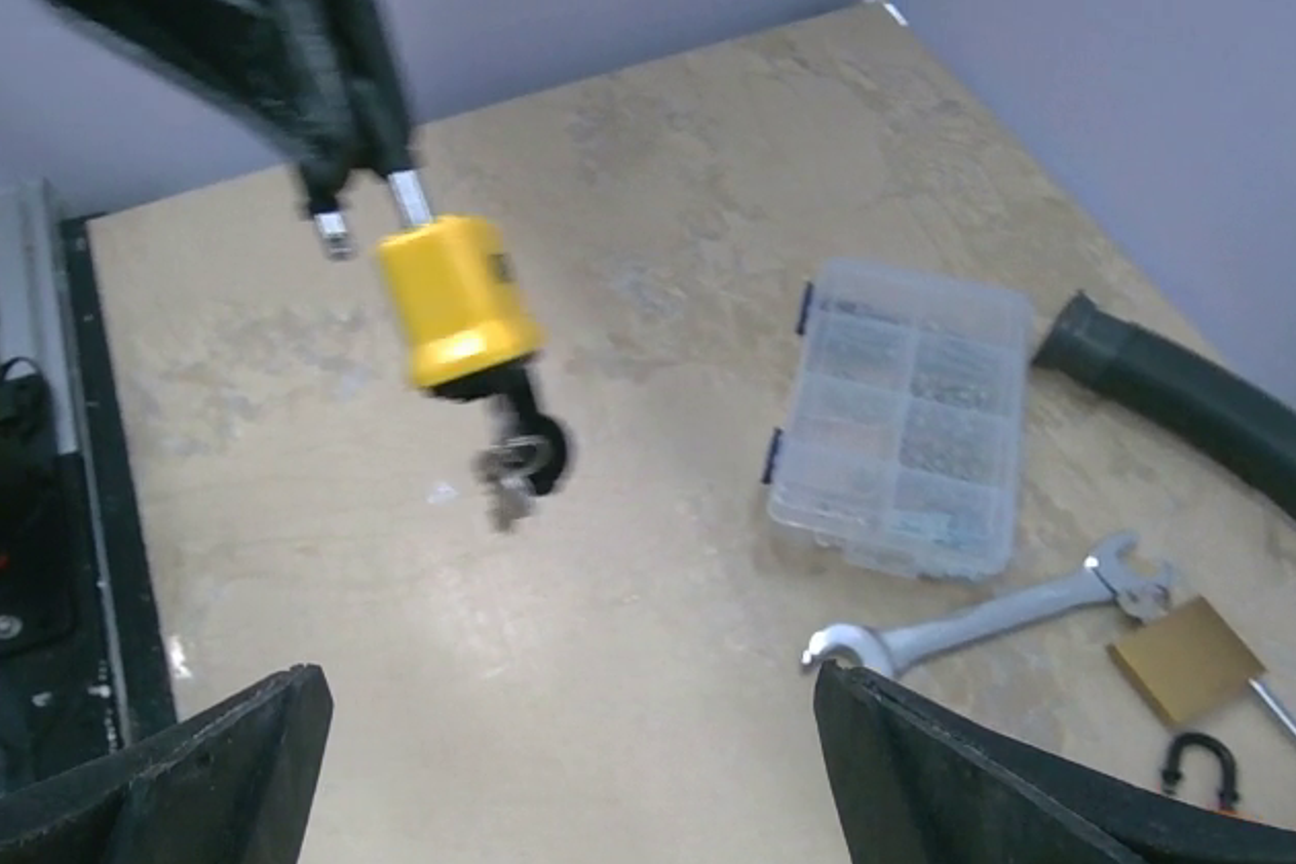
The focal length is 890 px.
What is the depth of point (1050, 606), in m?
0.510
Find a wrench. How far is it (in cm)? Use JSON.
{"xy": [898, 649], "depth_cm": 50.0}
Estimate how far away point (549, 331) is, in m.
0.624
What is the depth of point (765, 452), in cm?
57.2
